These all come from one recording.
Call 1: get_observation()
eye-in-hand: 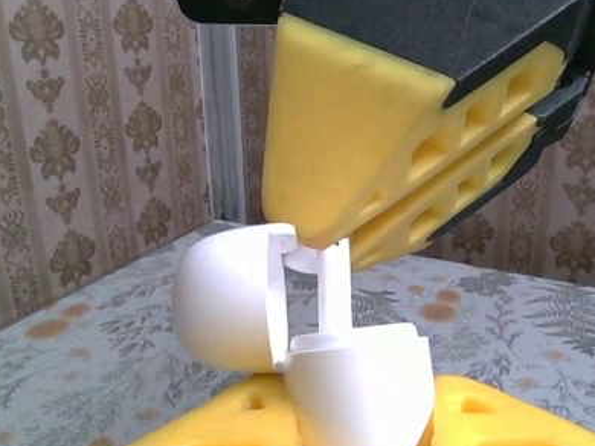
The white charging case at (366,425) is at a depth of 7.4 centimetres.
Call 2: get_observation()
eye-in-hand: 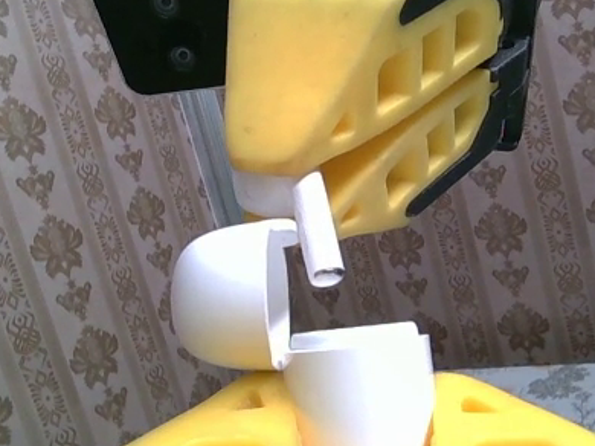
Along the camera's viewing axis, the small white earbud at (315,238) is 9.7 centimetres out.
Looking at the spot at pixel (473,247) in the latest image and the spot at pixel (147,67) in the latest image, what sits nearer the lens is the spot at pixel (147,67) in the latest image.
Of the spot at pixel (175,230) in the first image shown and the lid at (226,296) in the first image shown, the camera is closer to the lid at (226,296) in the first image shown.
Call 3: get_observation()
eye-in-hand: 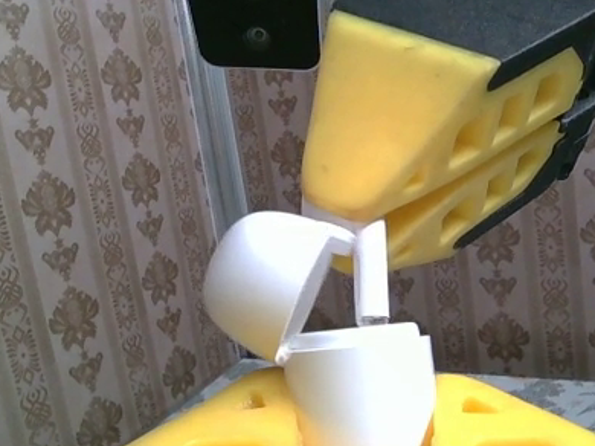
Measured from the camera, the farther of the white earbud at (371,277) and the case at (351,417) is the white earbud.
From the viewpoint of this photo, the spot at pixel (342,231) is 10.9 centimetres away.
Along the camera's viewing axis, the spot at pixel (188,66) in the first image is 88.4 centimetres out.
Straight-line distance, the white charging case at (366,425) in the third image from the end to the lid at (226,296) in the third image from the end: 2.6 centimetres.
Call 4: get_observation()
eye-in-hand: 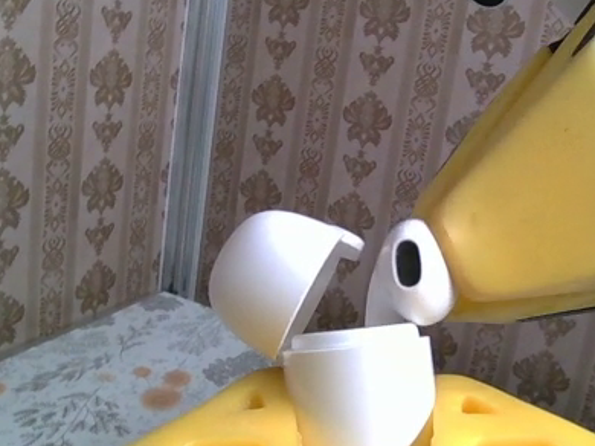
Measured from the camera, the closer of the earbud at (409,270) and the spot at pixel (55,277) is the earbud at (409,270).
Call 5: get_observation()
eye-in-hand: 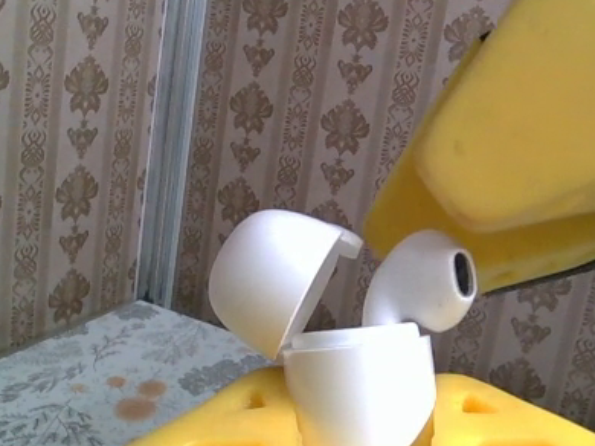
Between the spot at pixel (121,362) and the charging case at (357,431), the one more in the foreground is the charging case at (357,431).
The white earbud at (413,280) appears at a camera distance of 9.0 centimetres.
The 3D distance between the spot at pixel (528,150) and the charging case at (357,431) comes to 4.4 centimetres.
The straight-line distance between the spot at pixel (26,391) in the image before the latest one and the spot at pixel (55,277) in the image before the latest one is 17.0 centimetres.
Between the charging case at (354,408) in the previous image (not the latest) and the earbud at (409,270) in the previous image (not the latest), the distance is 2.5 centimetres.
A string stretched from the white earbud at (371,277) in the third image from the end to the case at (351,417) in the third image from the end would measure 3.1 centimetres.
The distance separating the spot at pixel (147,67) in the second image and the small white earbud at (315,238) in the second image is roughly 11.6 centimetres.
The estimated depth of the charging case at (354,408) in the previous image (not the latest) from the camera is 7.4 centimetres.
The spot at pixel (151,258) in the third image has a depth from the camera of 81.9 centimetres.
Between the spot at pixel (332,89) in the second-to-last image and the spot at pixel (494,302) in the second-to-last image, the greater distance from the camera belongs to the spot at pixel (332,89) in the second-to-last image.
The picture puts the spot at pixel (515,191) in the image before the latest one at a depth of 8.1 centimetres.
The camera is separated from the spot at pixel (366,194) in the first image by 10.4 centimetres.
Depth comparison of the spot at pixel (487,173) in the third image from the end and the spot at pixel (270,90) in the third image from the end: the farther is the spot at pixel (270,90) in the third image from the end.
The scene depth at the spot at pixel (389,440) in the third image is 7.8 centimetres.
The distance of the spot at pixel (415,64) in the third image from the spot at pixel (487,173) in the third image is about 3.3 centimetres.
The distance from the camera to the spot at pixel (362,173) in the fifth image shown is 76.9 centimetres.
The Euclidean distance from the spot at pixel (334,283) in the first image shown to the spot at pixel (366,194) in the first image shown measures 1.7 centimetres.
